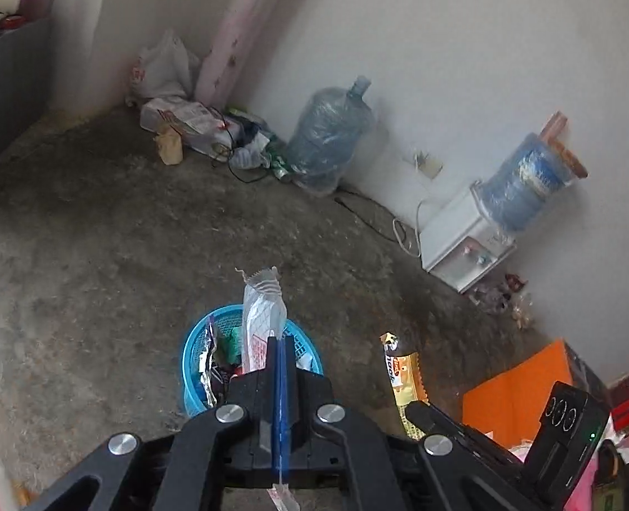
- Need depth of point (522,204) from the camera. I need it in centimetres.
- 117cm.
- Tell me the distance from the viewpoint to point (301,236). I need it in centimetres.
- 116cm.
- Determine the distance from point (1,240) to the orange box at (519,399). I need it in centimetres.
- 151cm.
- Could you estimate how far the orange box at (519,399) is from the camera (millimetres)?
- 832mm.
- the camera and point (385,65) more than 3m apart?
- No.
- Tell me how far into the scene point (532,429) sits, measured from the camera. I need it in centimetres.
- 71cm.
